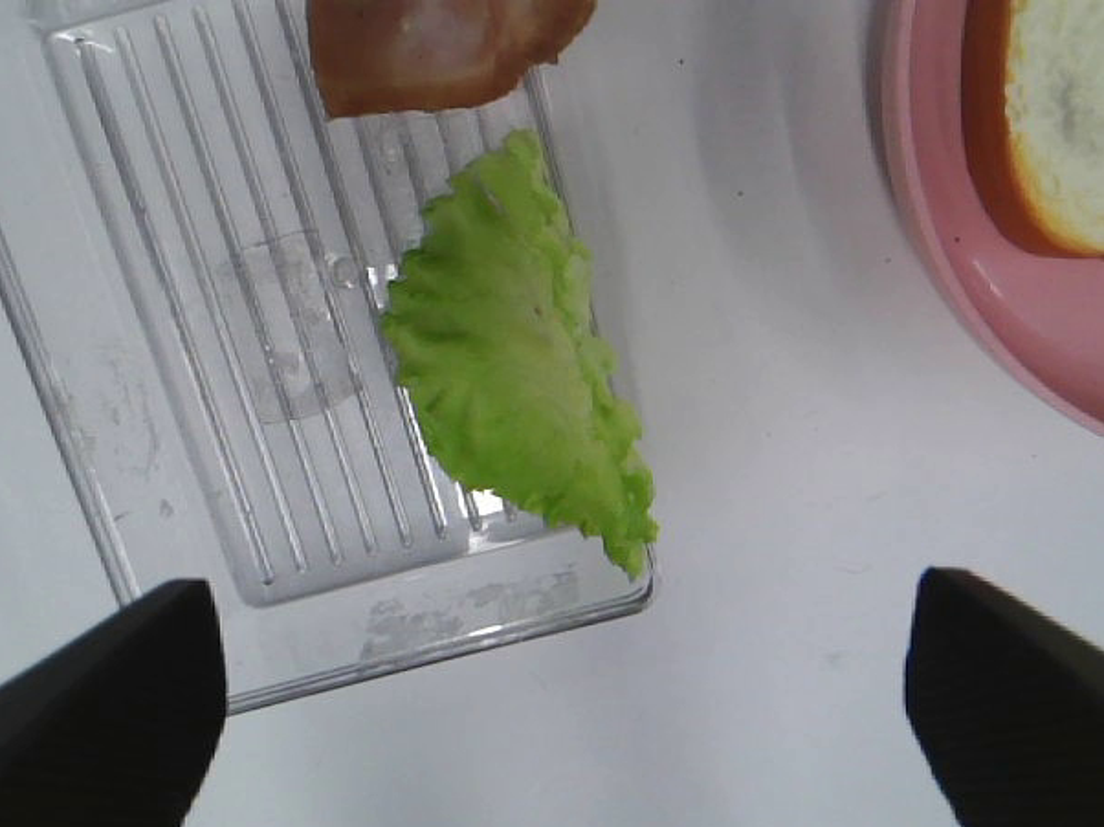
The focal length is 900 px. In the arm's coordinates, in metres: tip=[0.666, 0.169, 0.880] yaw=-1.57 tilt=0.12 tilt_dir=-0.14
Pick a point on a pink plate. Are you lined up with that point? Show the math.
Pink plate: pixel (1068, 325)
Going straight down, the gripper lands at: (547, 395)
Gap right in the picture ≈ 0.149 m
Gap up in the picture ≈ 0.021 m
Picture right, in the arm's axes = (cos(yaw), sin(yaw)) = (cos(-1.57), sin(-1.57)) = (0.001, -1.000)
Picture up, in the arm's axes = (-sin(yaw), cos(yaw)) = (1.000, 0.001)
Move = gap right × picture right + gap up × picture up = 0.149 × (0.001, -1.000) + 0.021 × (1.000, 0.001) = (0.021, -0.149) m
New position = tip + move = (0.666, 0.169) + (0.021, -0.149) = (0.687, 0.020) m
Distance to move = √(0.021² + (-0.149)²) = 0.150 m
Lined up (within 0.02 m)? 0.150 ≥ 0.02, so no
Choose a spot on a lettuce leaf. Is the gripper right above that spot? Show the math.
Lettuce leaf: pixel (505, 367)
Going straight down, the gripper lands at: (547, 395)
Gap right in the picture ≈ -0.012 m
Gap up in the picture ≈ 0.007 m
Picture right, in the arm's axes = (cos(yaw), sin(yaw)) = (cos(-1.57), sin(-1.57)) = (0.001, -1.000)
Picture up, in the arm's axes = (-sin(yaw), cos(yaw)) = (1.000, 0.001)
Move = gap right × picture right + gap up × picture up = -0.012 × (0.001, -1.000) + 0.007 × (1.000, 0.001) = (0.007, 0.012) m
New position = tip + move = (0.666, 0.169) + (0.007, 0.012) = (0.673, 0.181) m
Distance to move = √(0.007² + 0.012²) = 0.014 m
Lined up (within 0.02 m)? 0.014 < 0.02, so yes
